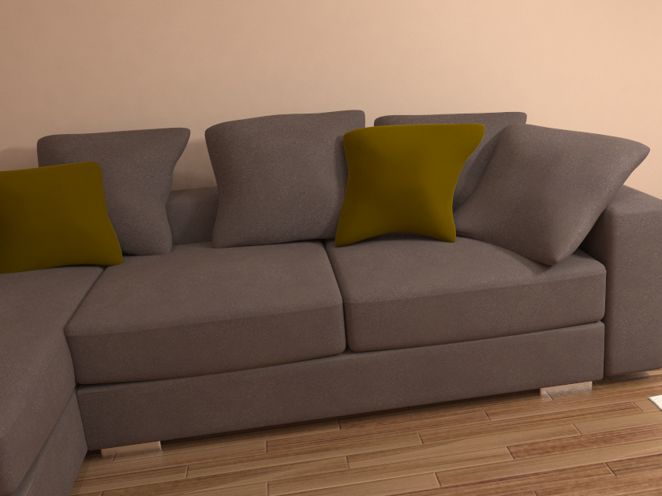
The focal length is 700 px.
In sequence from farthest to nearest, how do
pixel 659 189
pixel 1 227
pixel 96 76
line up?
pixel 659 189, pixel 96 76, pixel 1 227

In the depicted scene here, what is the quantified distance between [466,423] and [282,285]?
0.88 m

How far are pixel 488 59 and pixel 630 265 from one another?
1.63 metres

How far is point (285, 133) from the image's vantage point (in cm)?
325

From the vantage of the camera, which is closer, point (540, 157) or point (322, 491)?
point (322, 491)

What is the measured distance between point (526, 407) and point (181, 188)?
2153 mm

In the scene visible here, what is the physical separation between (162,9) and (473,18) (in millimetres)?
1635

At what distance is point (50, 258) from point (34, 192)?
0.30 metres

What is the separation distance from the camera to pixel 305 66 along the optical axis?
3.72 metres

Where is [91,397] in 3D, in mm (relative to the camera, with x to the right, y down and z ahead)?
(-866, 543, 2570)

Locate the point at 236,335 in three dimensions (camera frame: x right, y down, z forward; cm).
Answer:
(-34, 32, 255)

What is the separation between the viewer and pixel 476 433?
260 centimetres

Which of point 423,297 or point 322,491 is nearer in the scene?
point 322,491

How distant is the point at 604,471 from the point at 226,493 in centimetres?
128

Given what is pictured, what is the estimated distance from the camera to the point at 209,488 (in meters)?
2.43

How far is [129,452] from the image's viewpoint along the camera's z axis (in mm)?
2681

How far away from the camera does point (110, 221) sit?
3240 millimetres

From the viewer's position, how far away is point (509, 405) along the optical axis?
9.07 ft

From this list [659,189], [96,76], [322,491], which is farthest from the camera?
[659,189]

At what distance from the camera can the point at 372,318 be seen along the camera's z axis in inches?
102

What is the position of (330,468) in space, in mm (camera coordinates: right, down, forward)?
(-2, 779, 2474)

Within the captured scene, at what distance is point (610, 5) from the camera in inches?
149

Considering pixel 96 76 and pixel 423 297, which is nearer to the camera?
pixel 423 297
